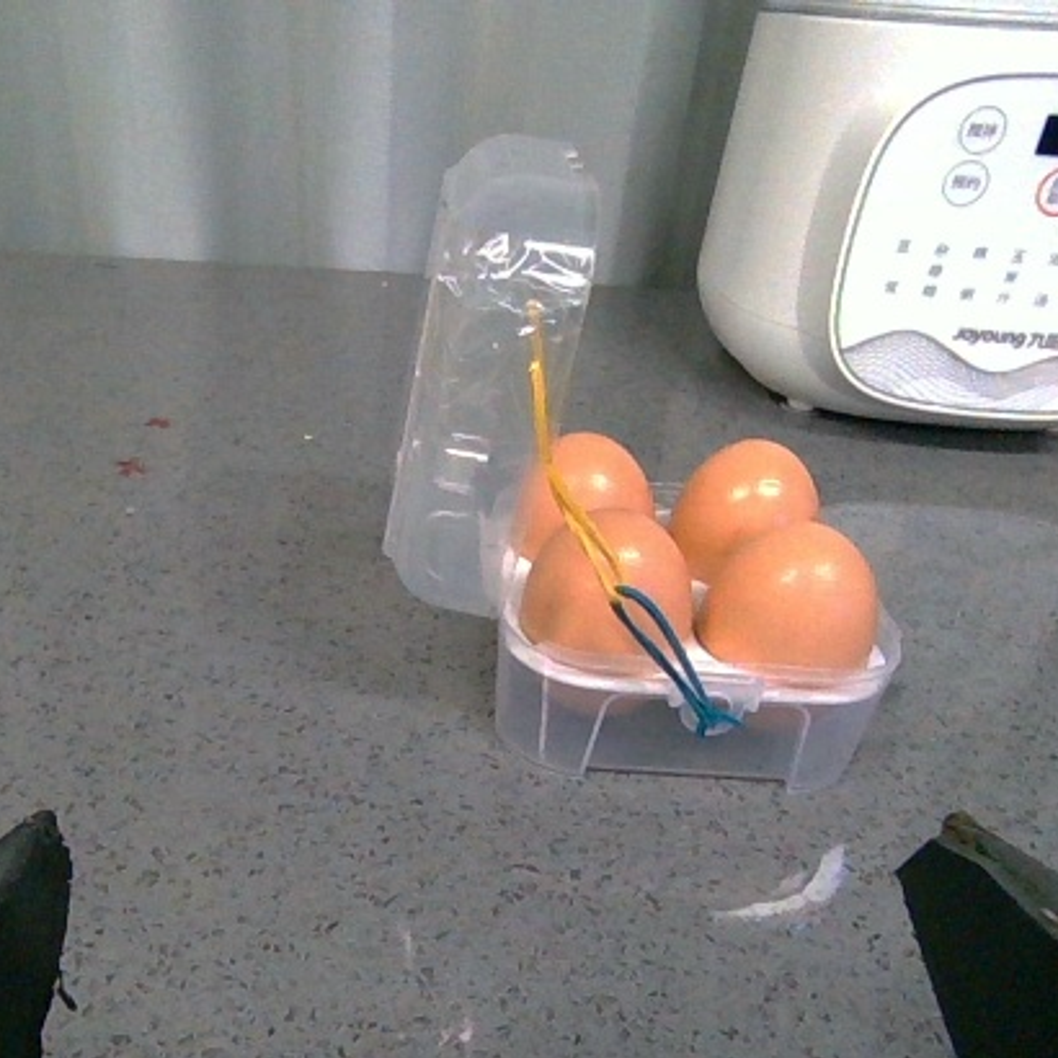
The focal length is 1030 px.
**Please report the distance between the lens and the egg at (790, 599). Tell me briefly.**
From where the picture was taken, the egg at (790, 599) is about 24.3 cm away.

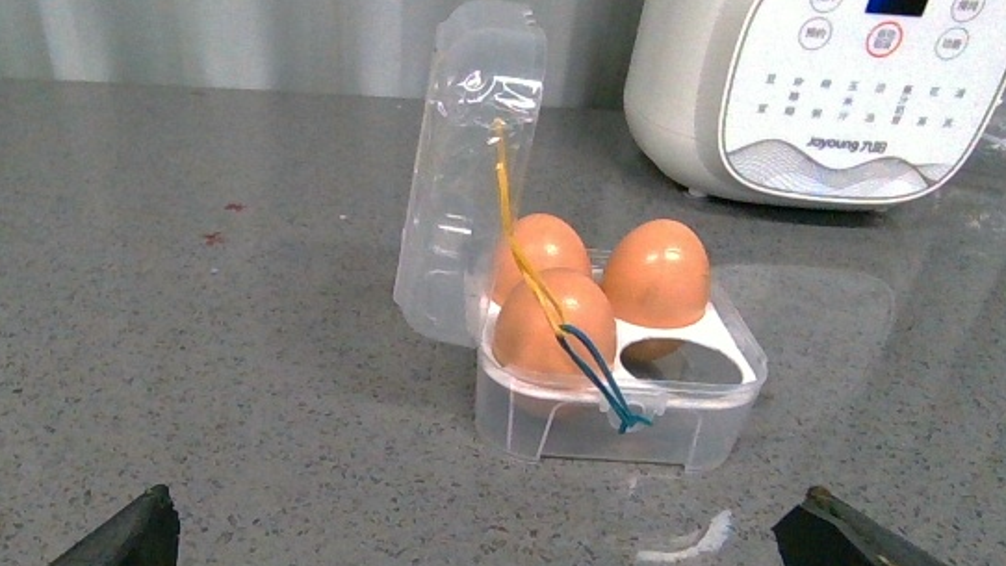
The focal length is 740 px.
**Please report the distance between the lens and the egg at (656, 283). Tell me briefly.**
From where the picture was taken, the egg at (656, 283) is about 28.0 cm away.

